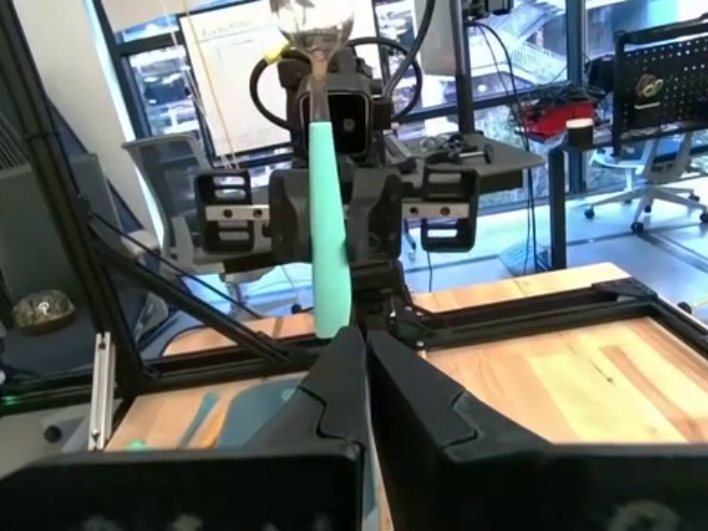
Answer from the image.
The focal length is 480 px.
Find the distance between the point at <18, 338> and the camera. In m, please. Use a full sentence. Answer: Measured from the camera, the point at <18, 338> is 1.72 m away.
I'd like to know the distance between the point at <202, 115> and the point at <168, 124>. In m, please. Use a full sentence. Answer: The Euclidean distance from the point at <202, 115> to the point at <168, 124> measures 0.49 m.
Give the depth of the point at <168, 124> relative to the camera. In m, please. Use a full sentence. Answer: The point at <168, 124> appears at a camera distance of 3.43 m.
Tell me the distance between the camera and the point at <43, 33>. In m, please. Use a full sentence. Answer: The scene depth at the point at <43, 33> is 2.89 m.
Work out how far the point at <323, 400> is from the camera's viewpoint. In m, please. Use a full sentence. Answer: The point at <323, 400> is at a depth of 0.07 m.
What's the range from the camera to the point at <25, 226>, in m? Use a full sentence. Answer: Relative to the camera, the point at <25, 226> sits at a depth of 1.78 m.
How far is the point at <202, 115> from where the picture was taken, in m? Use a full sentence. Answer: Along the camera's viewing axis, the point at <202, 115> is 3.10 m out.
